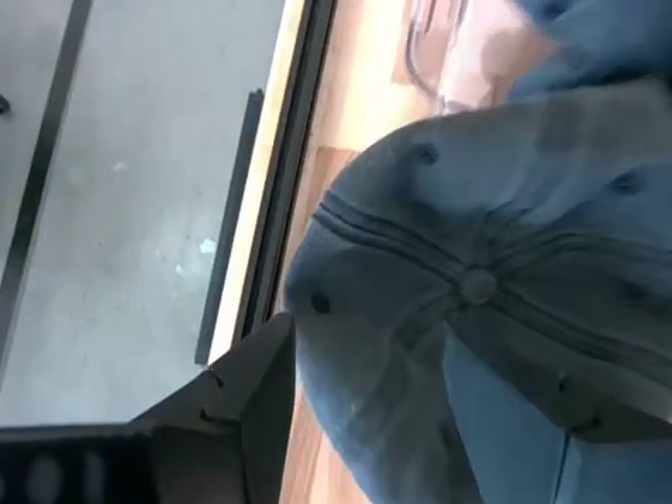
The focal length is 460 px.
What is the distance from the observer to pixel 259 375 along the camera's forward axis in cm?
7.4

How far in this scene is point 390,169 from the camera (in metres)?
0.158

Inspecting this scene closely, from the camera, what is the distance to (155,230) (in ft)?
4.219

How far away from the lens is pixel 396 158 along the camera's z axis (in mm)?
156

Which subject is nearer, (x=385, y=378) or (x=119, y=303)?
(x=385, y=378)

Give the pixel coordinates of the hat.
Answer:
(428,393)

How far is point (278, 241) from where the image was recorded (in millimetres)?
324

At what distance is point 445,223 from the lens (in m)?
0.166

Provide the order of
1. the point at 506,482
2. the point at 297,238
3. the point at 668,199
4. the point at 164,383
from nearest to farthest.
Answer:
the point at 506,482
the point at 668,199
the point at 297,238
the point at 164,383

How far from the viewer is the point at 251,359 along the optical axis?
0.261ft

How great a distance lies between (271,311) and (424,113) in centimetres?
18.1

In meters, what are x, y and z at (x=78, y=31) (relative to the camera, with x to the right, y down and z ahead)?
(-0.802, -0.686, 1.407)

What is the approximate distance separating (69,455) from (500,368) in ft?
0.216

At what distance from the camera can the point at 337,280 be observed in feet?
0.552

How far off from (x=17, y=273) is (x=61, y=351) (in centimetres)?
28.4

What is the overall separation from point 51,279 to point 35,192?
0.911ft

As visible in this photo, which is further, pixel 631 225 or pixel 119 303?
pixel 119 303

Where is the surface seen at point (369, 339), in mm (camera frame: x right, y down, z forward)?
(12, 32, 167)
